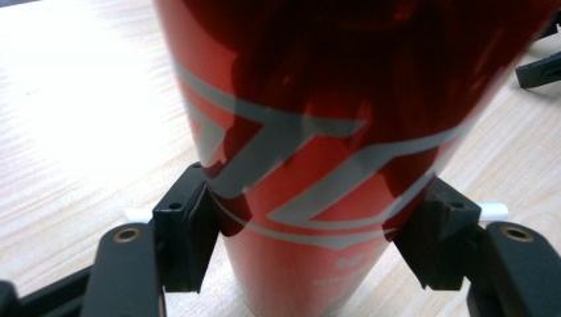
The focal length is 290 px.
In the actual world, the spot at pixel (215, 163) is how far from the spot at pixel (35, 215)?
=> 17.1 centimeters.
Checking: how far is the spot at pixel (496, 272) from my camera right now?
=> 5.8 centimeters.
Is the spot at pixel (86, 118) nearer the camera than the spot at pixel (61, 180), or is it the reverse?
=> The spot at pixel (61, 180).
Length of the straight line joining the spot at pixel (64, 74) and the spot at pixel (86, 118)?
=> 7.3 centimeters.
Is the spot at pixel (318, 300) more in the foreground than the spot at pixel (215, 163)? Reply YES or NO.
=> NO.
Estimate depth: the spot at pixel (35, 215).
=> 16.6 centimeters.
